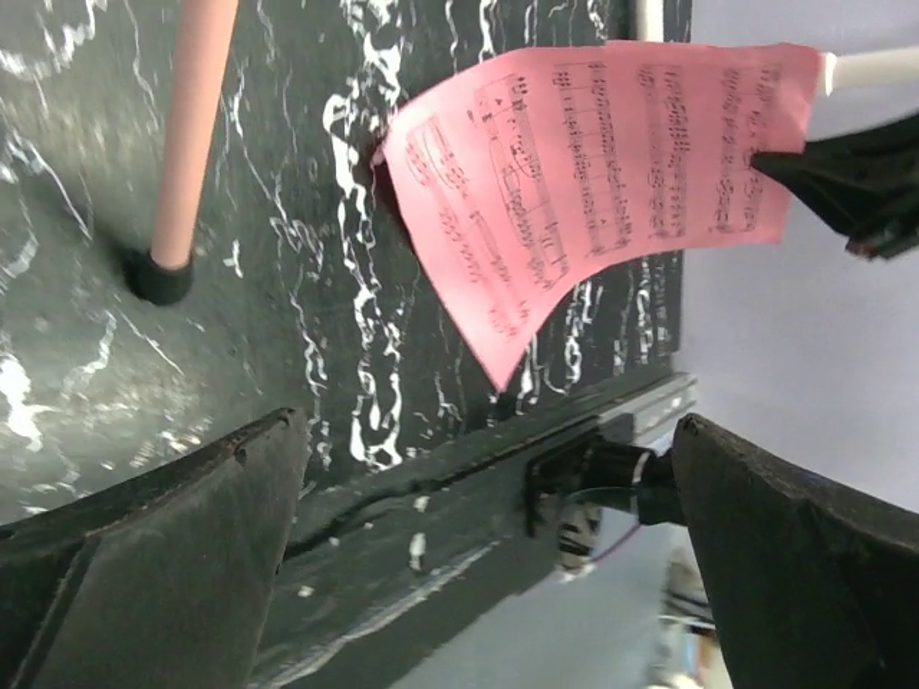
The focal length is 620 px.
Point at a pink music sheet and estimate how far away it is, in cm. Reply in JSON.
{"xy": [565, 157], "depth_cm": 42.3}
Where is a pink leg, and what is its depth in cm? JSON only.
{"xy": [188, 101], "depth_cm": 18.4}
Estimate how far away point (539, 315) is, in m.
0.50
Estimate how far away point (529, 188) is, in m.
0.43
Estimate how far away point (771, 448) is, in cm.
76.4
